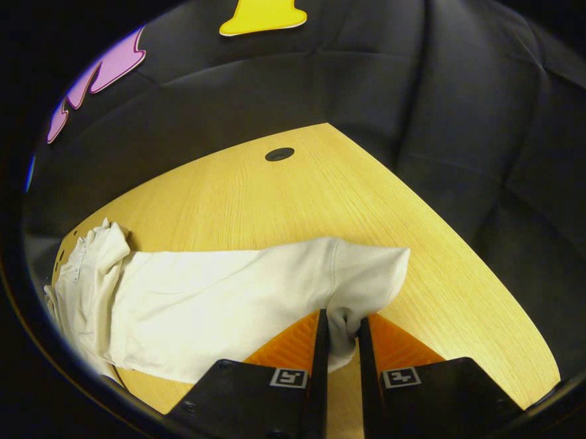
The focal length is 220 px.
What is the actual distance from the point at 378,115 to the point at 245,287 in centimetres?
50.0

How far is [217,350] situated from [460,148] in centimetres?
54.0

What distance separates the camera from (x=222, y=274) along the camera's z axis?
186 millimetres

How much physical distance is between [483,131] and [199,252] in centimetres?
53.3

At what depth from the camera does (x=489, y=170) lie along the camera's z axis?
28.6 cm

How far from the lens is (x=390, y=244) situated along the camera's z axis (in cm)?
17.2

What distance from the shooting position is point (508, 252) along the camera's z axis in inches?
10.91

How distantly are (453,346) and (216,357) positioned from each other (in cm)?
17.4

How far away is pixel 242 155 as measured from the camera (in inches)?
16.15

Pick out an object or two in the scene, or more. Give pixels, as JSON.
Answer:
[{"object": "cuff", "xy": [367, 276]}]

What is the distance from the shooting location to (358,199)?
229 millimetres

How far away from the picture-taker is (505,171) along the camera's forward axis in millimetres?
254

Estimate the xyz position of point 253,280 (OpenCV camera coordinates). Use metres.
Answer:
(-0.035, 0.057, 0.170)

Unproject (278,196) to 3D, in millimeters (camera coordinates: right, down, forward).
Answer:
(-19, -33, 266)

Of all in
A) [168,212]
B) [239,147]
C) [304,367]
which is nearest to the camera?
[304,367]

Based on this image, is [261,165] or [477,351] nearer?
[477,351]

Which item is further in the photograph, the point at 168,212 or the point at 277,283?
the point at 168,212

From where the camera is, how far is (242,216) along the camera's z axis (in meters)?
0.251
